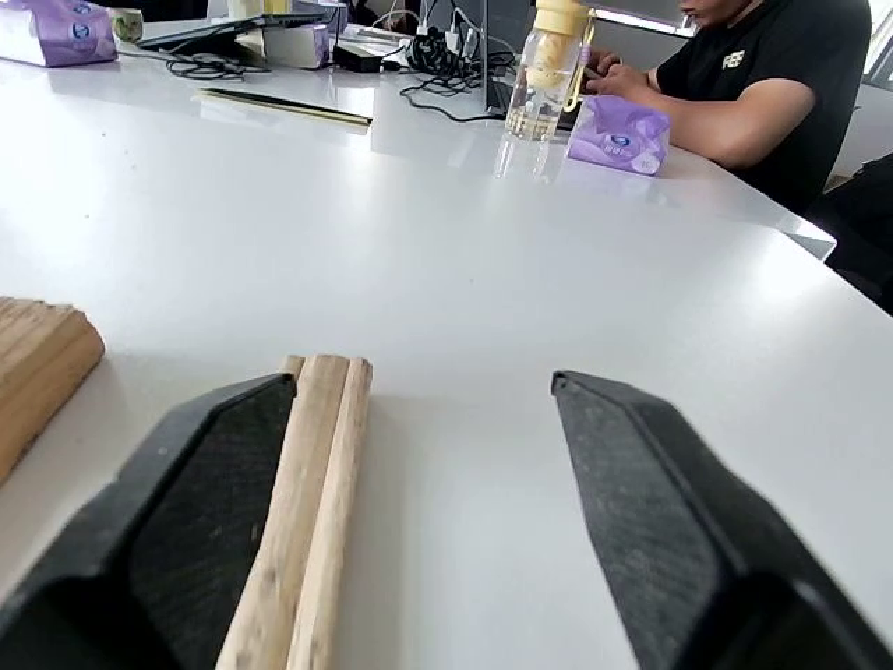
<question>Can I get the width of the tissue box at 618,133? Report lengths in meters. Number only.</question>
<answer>0.118</answer>
